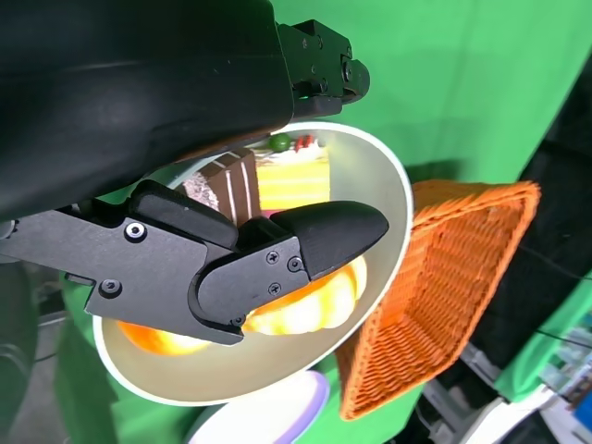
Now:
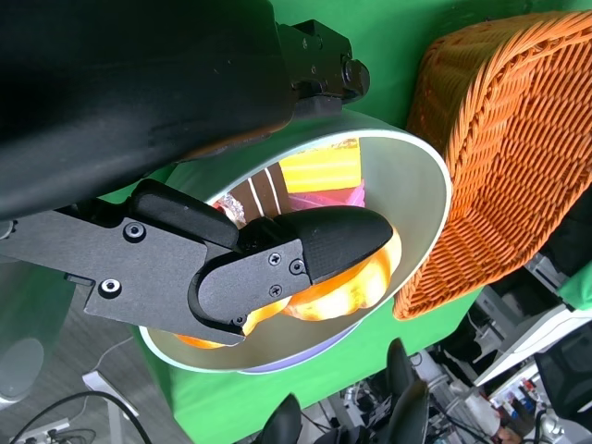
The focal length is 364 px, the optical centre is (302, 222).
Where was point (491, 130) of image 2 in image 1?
[413, 255]
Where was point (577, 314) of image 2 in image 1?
[516, 407]
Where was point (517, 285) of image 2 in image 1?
[461, 378]
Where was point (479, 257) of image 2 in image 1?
[413, 359]
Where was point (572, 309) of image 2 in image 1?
[507, 402]
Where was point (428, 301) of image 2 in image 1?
[371, 401]
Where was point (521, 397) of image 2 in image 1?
out of view
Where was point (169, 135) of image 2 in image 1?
on the gripper
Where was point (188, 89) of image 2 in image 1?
on the gripper
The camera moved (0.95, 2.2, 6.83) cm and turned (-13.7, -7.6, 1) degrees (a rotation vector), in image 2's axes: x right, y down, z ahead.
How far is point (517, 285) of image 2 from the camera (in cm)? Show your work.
In image 1: (461, 378)
Lens distortion: small
Without the rotation = (461, 378) rotated by (13.7, 7.6, -1) degrees = (511, 287)
Disparity in x = 511 - 517 = -6 px, too small to triangulate
Estimated depth ≈ 144.1 cm
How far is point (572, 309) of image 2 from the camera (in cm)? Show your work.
In image 1: (507, 402)
Lens distortion: small
Without the rotation = (507, 402) rotated by (13.7, 7.6, -1) degrees = (557, 310)
Disparity in x = 557 - 572 = -15 px
Pixels from centre = 557 - 302 = 255 px
Depth = (focal length * move right - pixels from centre * move ahead) / disparity = (364 * 0.95 - 255 * 6.83) / (-15) = (345.8 - 1741.65) / (-15) = -1395.85 / (-15) = 93.1 cm
